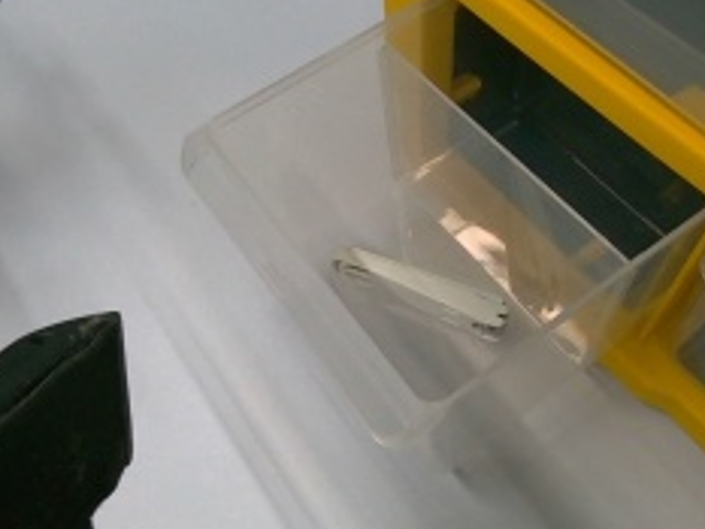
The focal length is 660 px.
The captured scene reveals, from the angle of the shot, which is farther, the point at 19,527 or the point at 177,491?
the point at 177,491

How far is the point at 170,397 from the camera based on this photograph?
0.889 ft

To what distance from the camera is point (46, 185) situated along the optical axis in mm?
339

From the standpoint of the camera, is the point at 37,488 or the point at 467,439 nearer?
the point at 37,488

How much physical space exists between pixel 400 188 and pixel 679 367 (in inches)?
5.04

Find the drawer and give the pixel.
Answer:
[409, 252]

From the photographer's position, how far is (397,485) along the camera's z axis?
9.54 inches

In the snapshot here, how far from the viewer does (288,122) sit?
0.23 meters

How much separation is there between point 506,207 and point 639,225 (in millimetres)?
84

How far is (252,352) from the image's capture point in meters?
0.28

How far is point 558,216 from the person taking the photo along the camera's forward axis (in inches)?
7.47

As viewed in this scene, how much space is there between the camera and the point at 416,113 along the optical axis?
235 millimetres

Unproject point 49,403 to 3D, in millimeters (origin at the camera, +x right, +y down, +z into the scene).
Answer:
(-32, 15, 70)

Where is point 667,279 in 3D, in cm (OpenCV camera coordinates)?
(9.9, 0.5, 20.1)

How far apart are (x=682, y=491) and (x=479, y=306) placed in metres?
0.10

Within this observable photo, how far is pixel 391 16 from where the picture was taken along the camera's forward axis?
22.5 cm

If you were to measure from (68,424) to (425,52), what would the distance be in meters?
0.20

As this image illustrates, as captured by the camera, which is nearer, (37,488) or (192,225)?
(37,488)
